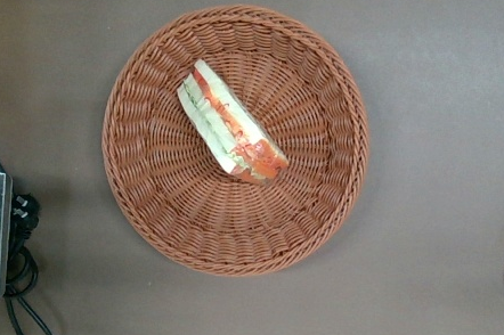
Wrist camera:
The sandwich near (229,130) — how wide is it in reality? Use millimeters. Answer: 50mm
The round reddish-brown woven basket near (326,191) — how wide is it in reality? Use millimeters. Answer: 293mm
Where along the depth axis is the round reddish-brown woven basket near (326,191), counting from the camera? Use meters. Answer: 0.52m
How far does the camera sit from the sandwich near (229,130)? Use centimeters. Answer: 43cm
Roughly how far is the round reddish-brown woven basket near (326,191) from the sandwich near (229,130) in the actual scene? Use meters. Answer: 0.15m
